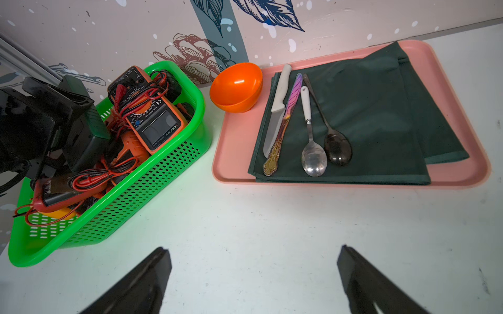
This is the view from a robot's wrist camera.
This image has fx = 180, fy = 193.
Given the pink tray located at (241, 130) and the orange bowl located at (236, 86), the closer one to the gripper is the pink tray.
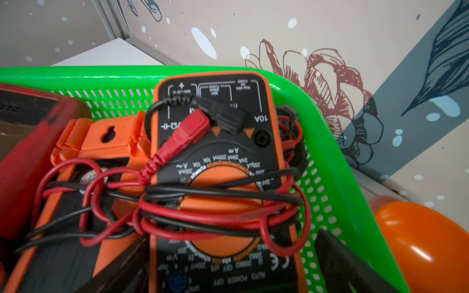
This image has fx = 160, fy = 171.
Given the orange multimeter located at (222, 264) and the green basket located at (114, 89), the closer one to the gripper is the orange multimeter.
